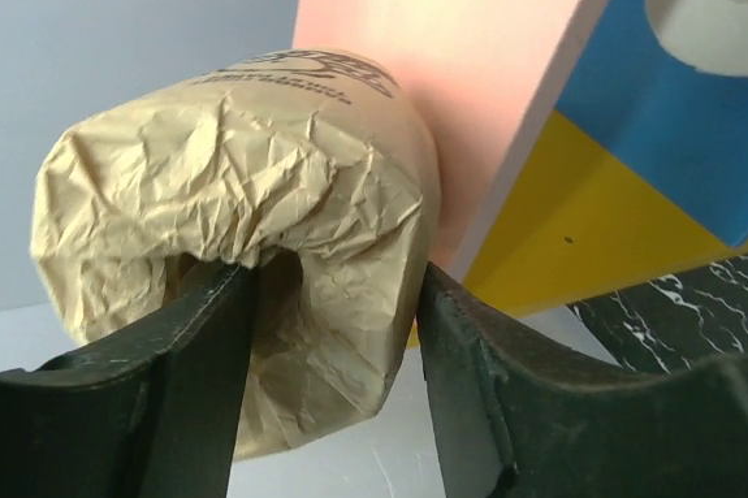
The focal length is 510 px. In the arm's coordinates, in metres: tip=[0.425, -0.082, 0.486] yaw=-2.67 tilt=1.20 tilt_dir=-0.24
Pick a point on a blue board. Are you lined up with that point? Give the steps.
Blue board: pixel (686, 126)
Spot straight below the gripper: (334, 272)
Offset right in the image ≈ -0.088 m, after correcting for the viewing angle (in raw pixels, the point is right of the landing spot)
Offset up in the image ≈ 0.029 m
Image right, in the arm's axes = (cos(yaw), sin(yaw)) = (cos(-2.67), sin(-2.67)) = (-0.891, -0.454)
Image up, in the arm's axes = (-sin(yaw), cos(yaw)) = (0.454, -0.891)
Move = offset right × image right + offset up × image up = -0.088 × (-0.891, -0.454) + 0.029 × (0.454, -0.891) = (0.092, 0.014) m
Goal = tip + move = (0.425, -0.082) + (0.092, 0.014) = (0.517, -0.068) m
Length of the move = √(0.092² + 0.014²) = 0.093 m
Lined up (within 0.02 m)? 0.093 ≥ 0.02, so no
